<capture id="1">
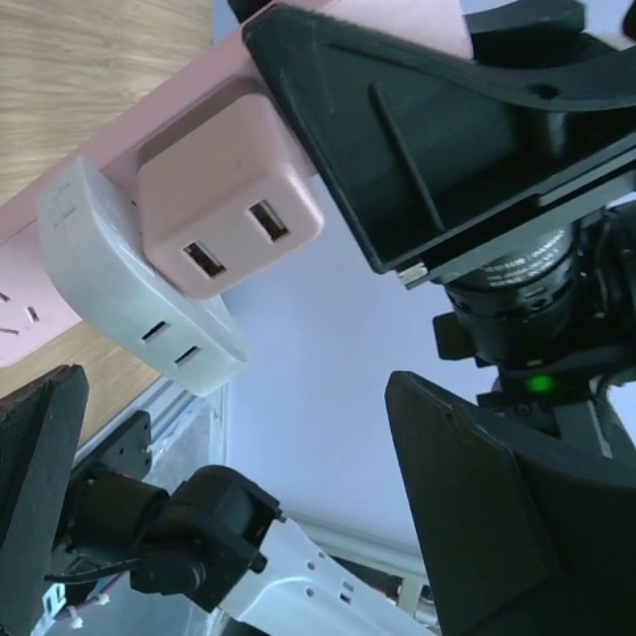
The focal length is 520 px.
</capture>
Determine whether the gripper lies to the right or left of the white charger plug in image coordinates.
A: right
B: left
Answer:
A
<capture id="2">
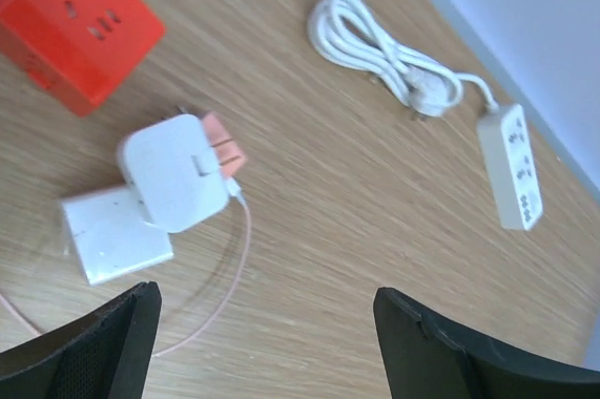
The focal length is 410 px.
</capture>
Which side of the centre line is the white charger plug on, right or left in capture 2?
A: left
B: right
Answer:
A
